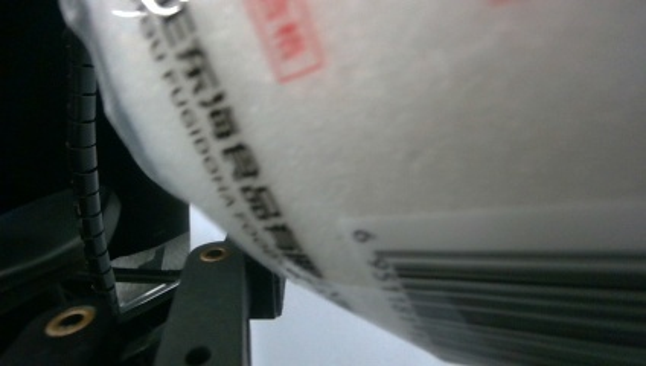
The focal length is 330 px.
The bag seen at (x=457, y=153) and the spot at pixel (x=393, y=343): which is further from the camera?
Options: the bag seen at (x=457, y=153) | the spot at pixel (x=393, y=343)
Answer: the spot at pixel (x=393, y=343)
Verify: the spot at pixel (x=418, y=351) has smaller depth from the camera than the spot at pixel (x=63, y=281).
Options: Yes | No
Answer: Yes
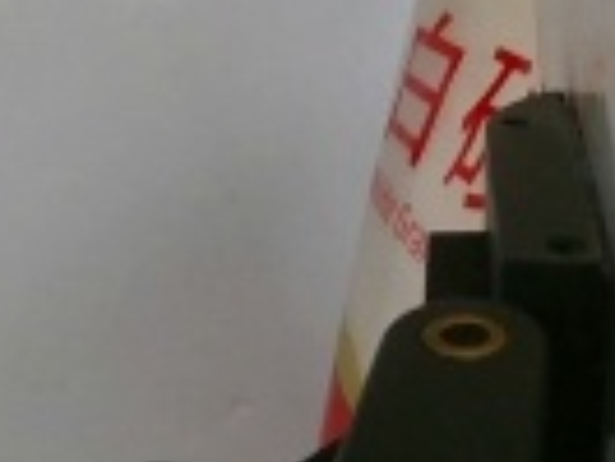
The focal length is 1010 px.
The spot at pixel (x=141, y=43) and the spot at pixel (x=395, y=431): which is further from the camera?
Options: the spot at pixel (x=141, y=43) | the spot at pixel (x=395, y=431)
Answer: the spot at pixel (x=141, y=43)
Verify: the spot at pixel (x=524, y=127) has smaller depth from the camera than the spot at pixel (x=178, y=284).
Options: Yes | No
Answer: Yes
